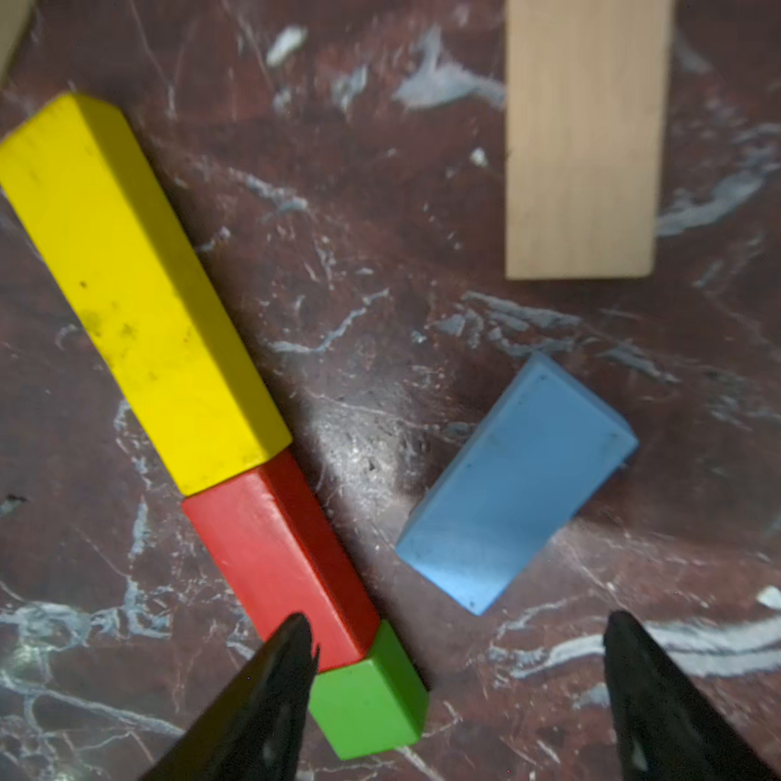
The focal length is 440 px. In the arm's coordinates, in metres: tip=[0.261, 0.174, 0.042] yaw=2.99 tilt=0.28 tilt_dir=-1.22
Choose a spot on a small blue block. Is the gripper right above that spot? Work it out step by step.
Small blue block: at (550, 443)
Spot straight below the gripper: (468, 575)
Gap right in the picture ≈ 0.019 m
Gap up in the picture ≈ 0.035 m
Picture right, in the arm's axes = (cos(yaw), sin(yaw)) = (cos(2.99), sin(2.99)) = (-0.989, 0.151)
Picture up, in the arm's axes = (-sin(yaw), cos(yaw)) = (-0.151, -0.989)
Move = gap right × picture right + gap up × picture up = 0.019 × (-0.989, 0.151) + 0.035 × (-0.151, -0.989) = (-0.024, -0.032) m
Goal = tip + move = (0.261, 0.174) + (-0.024, -0.032) = (0.237, 0.142) m
Distance to move = √((-0.024)² + (-0.032)²) = 0.040 m
Lined up (within 0.02 m)? 0.040 ≥ 0.02, so no
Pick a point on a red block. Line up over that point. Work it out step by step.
Red block: at (260, 519)
Spot straight below the gripper: (468, 575)
Gap right in the picture ≈ -0.057 m
Gap up in the picture ≈ 0.010 m
Picture right, in the arm's axes = (cos(yaw), sin(yaw)) = (cos(2.99), sin(2.99)) = (-0.989, 0.151)
Picture up, in the arm's axes = (-sin(yaw), cos(yaw)) = (-0.151, -0.989)
Move = gap right × picture right + gap up × picture up = -0.057 × (-0.989, 0.151) + 0.010 × (-0.151, -0.989) = (0.055, -0.018) m
Goal = tip + move = (0.261, 0.174) + (0.055, -0.018) = (0.316, 0.156) m
Distance to move = √(0.055² + (-0.018)²) = 0.058 m
Lined up to begin with (within 0.02 m)? 0.058 ≥ 0.02, so no
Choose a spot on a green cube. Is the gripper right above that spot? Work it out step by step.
Green cube: at (368, 701)
Spot straight below the gripper: (468, 575)
Gap right in the picture ≈ -0.030 m
Gap up in the picture ≈ -0.044 m
Picture right, in the arm's axes = (cos(yaw), sin(yaw)) = (cos(2.99), sin(2.99)) = (-0.989, 0.151)
Picture up, in the arm's axes = (-sin(yaw), cos(yaw)) = (-0.151, -0.989)
Move = gap right × picture right + gap up × picture up = -0.030 × (-0.989, 0.151) + (-0.044) × (-0.151, -0.989) = (0.036, 0.039) m
Goal = tip + move = (0.261, 0.174) + (0.036, 0.039) = (0.297, 0.213) m
Distance to move = √(0.036² + 0.039²) = 0.053 m
Lined up (within 0.02 m)? 0.053 ≥ 0.02, so no
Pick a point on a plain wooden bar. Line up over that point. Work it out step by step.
Plain wooden bar: at (589, 50)
Spot straight below the gripper: (468, 575)
Gap right in the picture ≈ 0.023 m
Gap up in the picture ≈ 0.109 m
Picture right, in the arm's axes = (cos(yaw), sin(yaw)) = (cos(2.99), sin(2.99)) = (-0.989, 0.151)
Picture up, in the arm's axes = (-sin(yaw), cos(yaw)) = (-0.151, -0.989)
Move = gap right × picture right + gap up × picture up = 0.023 × (-0.989, 0.151) + 0.109 × (-0.151, -0.989) = (-0.039, -0.104) m
Goal = tip + move = (0.261, 0.174) + (-0.039, -0.104) = (0.222, 0.070) m
Distance to move = √((-0.039)² + (-0.104)²) = 0.111 m
Lined up to begin with (within 0.02 m)? 0.111 ≥ 0.02, so no
